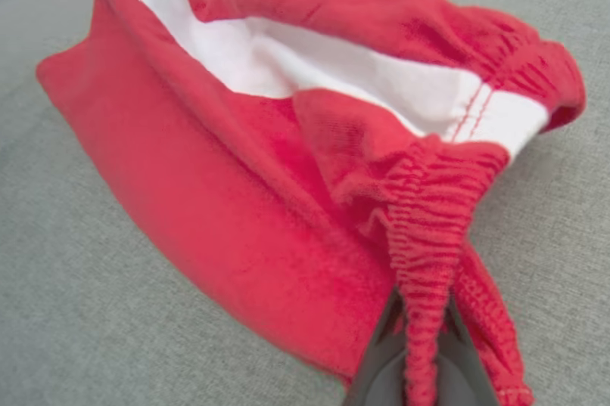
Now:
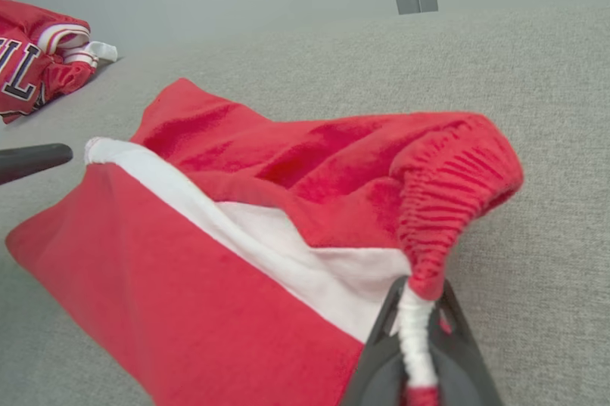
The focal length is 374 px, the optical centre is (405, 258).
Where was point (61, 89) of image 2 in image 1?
out of view
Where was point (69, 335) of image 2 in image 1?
[92, 190]
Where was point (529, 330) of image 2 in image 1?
[601, 316]
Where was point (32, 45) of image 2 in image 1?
out of view
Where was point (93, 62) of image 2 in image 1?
out of view
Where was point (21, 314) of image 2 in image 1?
[44, 157]
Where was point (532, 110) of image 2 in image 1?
out of view
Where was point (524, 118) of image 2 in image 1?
out of view
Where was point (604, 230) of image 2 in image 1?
out of view
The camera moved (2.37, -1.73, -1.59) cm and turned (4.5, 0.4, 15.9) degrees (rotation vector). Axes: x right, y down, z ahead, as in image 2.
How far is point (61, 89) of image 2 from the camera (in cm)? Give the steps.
Same point in image 1: out of view, so can't triangulate
Depth by eye ≈ 42.5 cm
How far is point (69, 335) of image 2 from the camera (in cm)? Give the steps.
Same point in image 1: (92, 190)
Lens distortion: too large to triangulate
Depth by eye ≈ 19.9 cm
